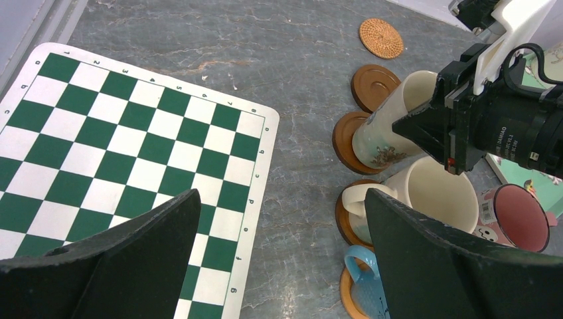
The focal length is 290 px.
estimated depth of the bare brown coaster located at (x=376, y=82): 52.2 cm
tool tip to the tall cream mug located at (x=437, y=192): 26.6 cm
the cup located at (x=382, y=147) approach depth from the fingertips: 18.1 cm
